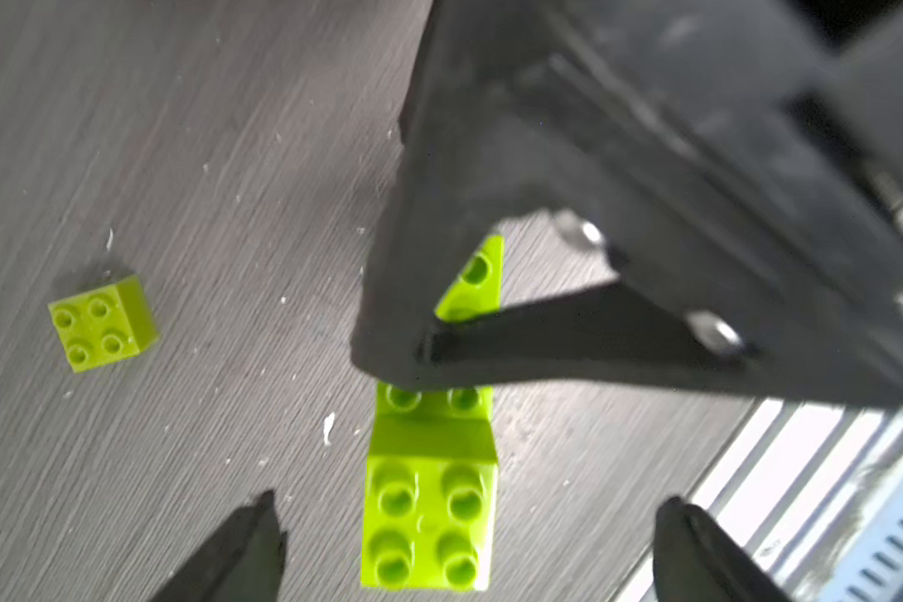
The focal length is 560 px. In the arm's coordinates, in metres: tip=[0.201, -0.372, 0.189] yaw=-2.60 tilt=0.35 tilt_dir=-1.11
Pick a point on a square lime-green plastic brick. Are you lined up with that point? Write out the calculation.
Square lime-green plastic brick: at (433, 456)
Spot straight below the gripper: (452, 443)
Error right in the picture ≈ -0.004 m
Error up in the picture ≈ -0.002 m
Picture right, in the arm's axes = (cos(yaw), sin(yaw)) = (cos(-2.60), sin(-2.60)) = (-0.857, -0.516)
Picture up, in the arm's axes = (-sin(yaw), cos(yaw)) = (0.516, -0.857)
Move = error right × picture right + error up × picture up = -0.004 × (-0.857, -0.516) + (-0.002) × (0.516, -0.857) = (0.002, 0.004) m
Goal = tip + move = (0.201, -0.372) + (0.002, 0.004) = (0.203, -0.368) m
Distance to move = √(0.002² + 0.004²) = 0.004 m
Lined up (within 0.02 m)? 0.004 < 0.02, so yes
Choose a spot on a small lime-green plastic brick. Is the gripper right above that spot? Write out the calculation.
Small lime-green plastic brick: at (107, 332)
Spot straight below the gripper: (452, 443)
Error right in the picture ≈ -0.151 m
Error up in the picture ≈ -0.013 m (as if seen from straight overhead; perspective puts the point's pixel above the landing spot)
Picture right, in the arm's axes = (cos(yaw), sin(yaw)) = (cos(-2.60), sin(-2.60)) = (-0.857, -0.516)
Picture up, in the arm's axes = (-sin(yaw), cos(yaw)) = (0.516, -0.857)
Move = error right × picture right + error up × picture up = -0.151 × (-0.857, -0.516) + (-0.013) × (0.516, -0.857) = (0.123, 0.089) m
Goal = tip + move = (0.201, -0.372) + (0.123, 0.089) = (0.324, -0.283) m
Distance to move = √(0.123² + 0.089²) = 0.152 m
Lined up (within 0.02 m)? 0.152 ≥ 0.02, so no
